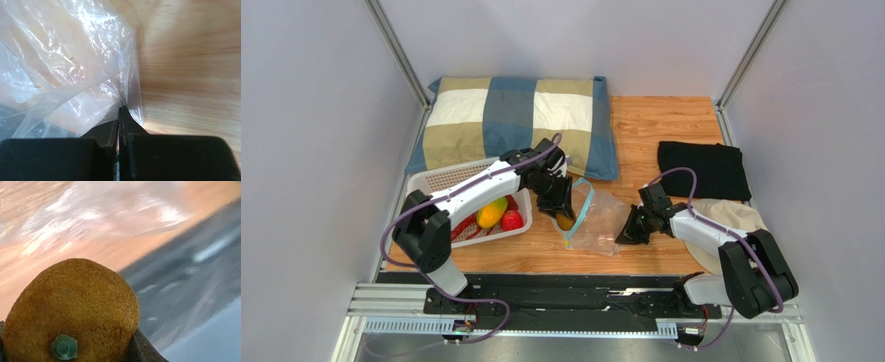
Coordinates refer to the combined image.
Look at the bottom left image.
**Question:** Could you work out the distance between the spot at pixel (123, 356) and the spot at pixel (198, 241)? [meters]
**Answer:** Roughly 0.27 meters

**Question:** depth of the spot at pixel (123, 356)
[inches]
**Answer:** Roughly 5 inches

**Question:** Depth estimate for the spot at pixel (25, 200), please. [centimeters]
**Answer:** Roughly 23 centimeters

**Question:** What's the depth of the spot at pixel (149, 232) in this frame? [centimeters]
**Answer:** Roughly 32 centimeters

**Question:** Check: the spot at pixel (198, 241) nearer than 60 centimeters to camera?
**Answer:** Yes

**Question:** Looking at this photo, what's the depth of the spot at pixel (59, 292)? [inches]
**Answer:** Roughly 5 inches

